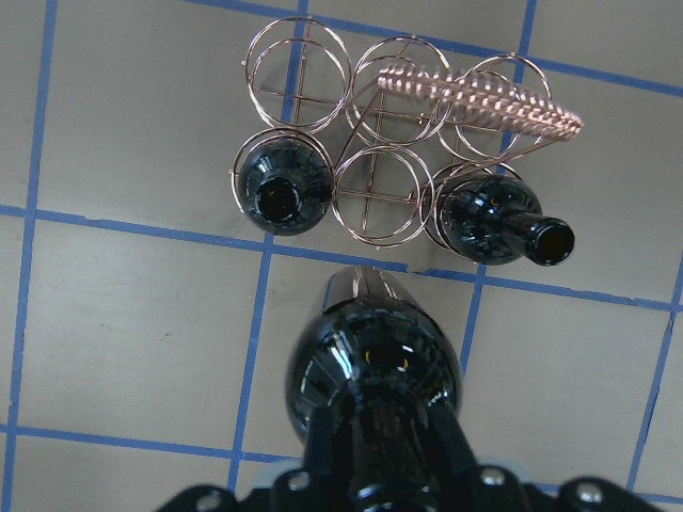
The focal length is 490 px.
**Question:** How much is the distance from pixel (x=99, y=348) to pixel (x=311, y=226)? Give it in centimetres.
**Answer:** 31.4 cm

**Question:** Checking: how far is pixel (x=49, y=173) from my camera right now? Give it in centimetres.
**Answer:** 50.5 cm

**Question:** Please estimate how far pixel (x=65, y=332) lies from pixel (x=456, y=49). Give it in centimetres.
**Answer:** 51.3 cm

